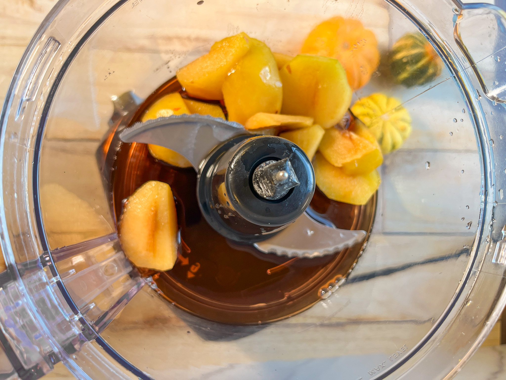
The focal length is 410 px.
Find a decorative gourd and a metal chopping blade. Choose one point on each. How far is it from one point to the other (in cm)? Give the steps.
Decorative gourd: at (345, 47), depth ≈ 29.0 cm
Metal chopping blade: at (196, 151), depth ≈ 26.2 cm
Difference in the image plane ≈ 12.6 cm
Depth difference = 29.0 - 26.2 = 2.8 cm
Total distance = √(difference in the image plane² + depth difference²) = √(12.6² + 2.8²) = 12.9 cm
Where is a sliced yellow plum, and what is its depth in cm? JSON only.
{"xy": [151, 227], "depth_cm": 25.9}
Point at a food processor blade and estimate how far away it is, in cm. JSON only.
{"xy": [184, 134], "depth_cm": 25.4}
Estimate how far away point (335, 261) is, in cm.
30.7
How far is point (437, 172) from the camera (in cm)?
29.0
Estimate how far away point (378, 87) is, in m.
0.296
